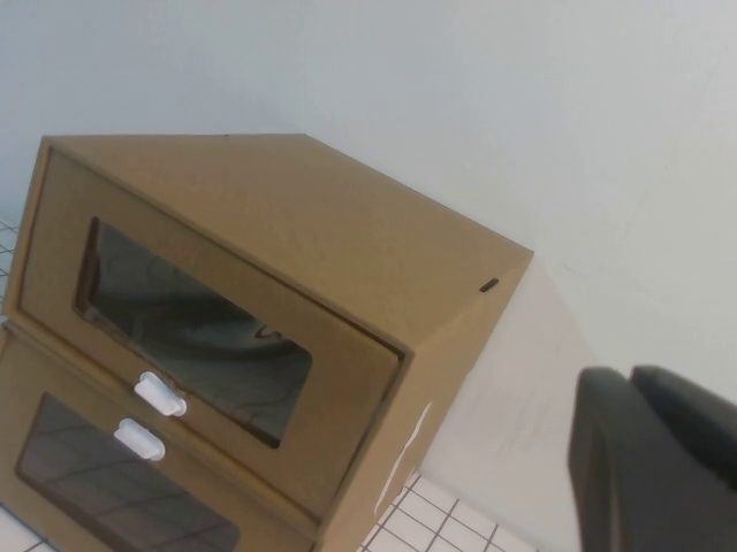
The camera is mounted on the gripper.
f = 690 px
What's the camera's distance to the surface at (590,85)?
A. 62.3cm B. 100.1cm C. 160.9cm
A
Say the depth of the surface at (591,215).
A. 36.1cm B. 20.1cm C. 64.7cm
C
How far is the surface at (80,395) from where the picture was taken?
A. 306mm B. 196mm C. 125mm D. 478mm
D
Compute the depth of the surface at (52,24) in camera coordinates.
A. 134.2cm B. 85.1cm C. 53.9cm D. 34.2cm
B
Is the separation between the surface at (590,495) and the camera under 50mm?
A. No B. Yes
A
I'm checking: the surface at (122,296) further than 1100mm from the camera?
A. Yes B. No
B
